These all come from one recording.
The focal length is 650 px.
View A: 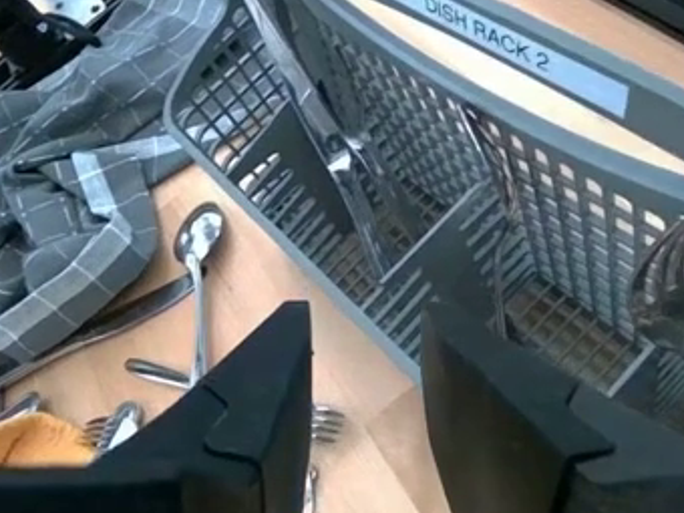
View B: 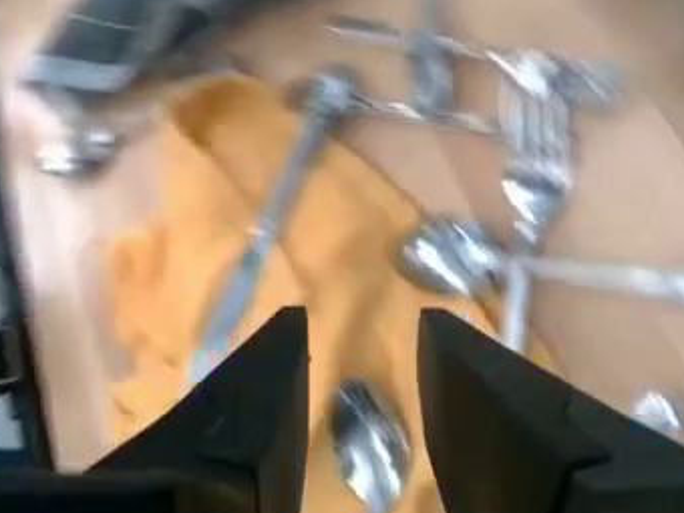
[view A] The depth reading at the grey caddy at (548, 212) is 264 millimeters.
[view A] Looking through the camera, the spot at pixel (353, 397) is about 375 millimeters away.
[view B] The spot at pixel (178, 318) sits 367 millimeters from the camera.
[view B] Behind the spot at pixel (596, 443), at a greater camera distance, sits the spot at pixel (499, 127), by 263 millimeters.
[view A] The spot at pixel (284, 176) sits 341 millimeters from the camera.
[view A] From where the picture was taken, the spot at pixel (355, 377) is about 380 millimeters away.
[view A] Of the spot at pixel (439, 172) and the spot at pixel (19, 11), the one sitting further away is the spot at pixel (19, 11).
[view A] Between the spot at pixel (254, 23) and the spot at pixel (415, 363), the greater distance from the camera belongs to the spot at pixel (254, 23).
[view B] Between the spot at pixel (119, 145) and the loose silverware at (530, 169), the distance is 295 millimeters.
